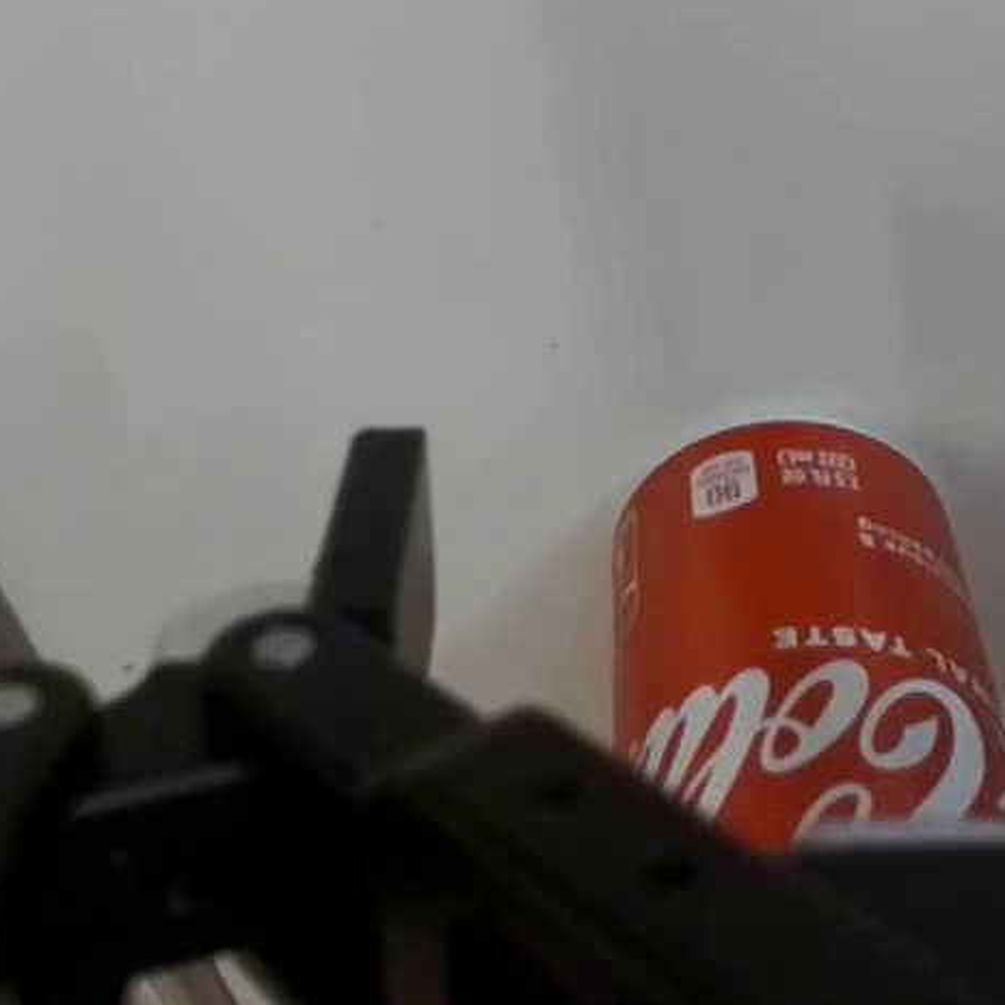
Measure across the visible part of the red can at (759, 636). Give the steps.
True size: about 5.5 cm
Edge pixels: (612, 653), (975, 612)
Size in pixels = sqrt((975 - 612)^2 + (653 - 612)^2) = 365 px
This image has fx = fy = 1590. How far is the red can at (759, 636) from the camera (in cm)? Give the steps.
Depth = focal length * true size / size in pixels = 1590 * 5.5 / 365 = 24.0 cm
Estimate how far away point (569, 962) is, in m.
0.081
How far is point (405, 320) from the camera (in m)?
0.253
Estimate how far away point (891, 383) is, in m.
0.259
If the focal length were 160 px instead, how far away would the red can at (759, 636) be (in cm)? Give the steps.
Depth = focal length * true size / size in pixels = 160 * 5.5 / 365 = 2.4 cm
